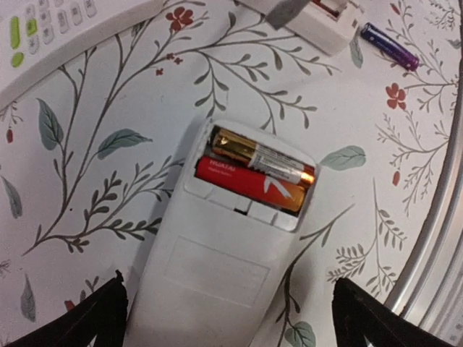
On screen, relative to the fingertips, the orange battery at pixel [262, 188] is higher.
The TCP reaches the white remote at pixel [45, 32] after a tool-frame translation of 94 millimeters left, 112 millimeters up and 47 millimeters forward.
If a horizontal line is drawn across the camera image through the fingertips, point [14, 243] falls above it.
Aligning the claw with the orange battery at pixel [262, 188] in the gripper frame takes 12 millimeters right and 40 millimeters up.
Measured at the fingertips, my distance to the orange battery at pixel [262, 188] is 47 millimeters.
